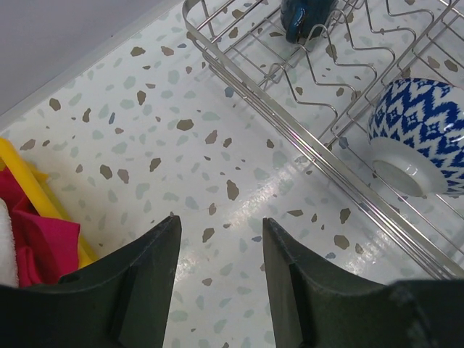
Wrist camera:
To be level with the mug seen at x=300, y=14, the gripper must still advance twenty-five centimetres.
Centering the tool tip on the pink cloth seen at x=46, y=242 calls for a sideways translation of seventeen centimetres left.
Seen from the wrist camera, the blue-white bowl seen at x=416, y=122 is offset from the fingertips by fourteen centimetres right.
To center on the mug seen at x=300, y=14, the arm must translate right.
